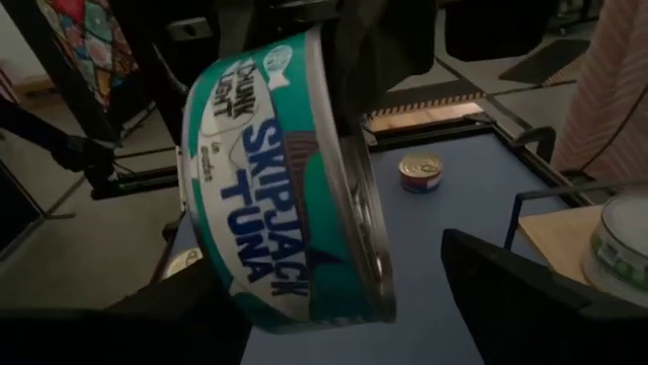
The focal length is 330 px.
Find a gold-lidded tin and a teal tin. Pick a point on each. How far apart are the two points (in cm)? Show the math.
Gold-lidded tin: at (419, 166), depth ≈ 65.3 cm
Teal tin: at (285, 203), depth ≈ 6.1 cm
Gap across the image ≈ 19.6 cm
Depth gap = 65.3 − 6.1 = 59.2 cm
Distance = √(gap across the image² + depth gap²) = √(19.6² + 59.2²) = 62.4 cm
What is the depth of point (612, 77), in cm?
148.3
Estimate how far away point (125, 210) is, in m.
2.279
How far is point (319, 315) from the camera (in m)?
0.070
